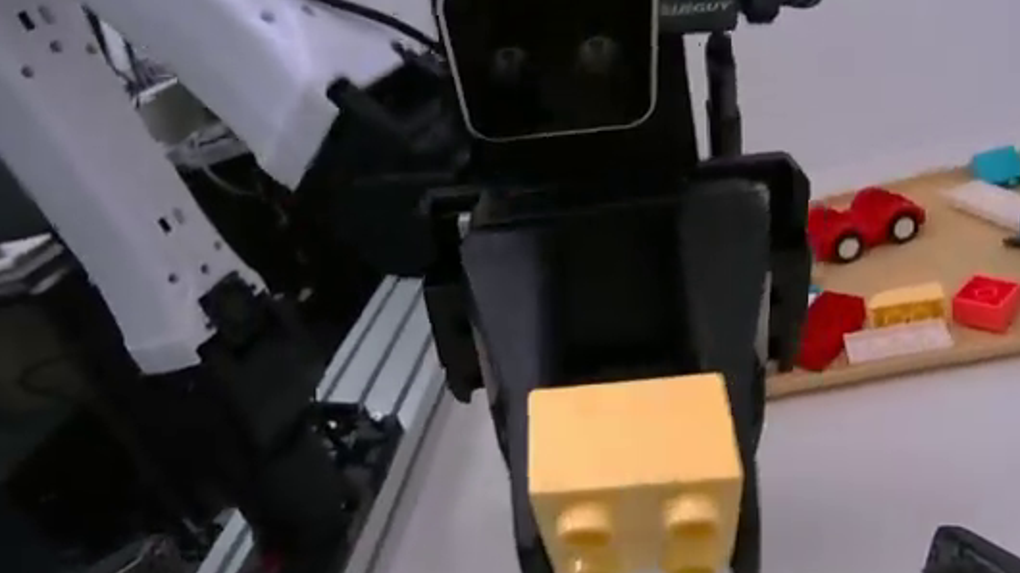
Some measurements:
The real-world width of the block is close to 3.1 centimeters.
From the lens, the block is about 11.4 centimeters away.
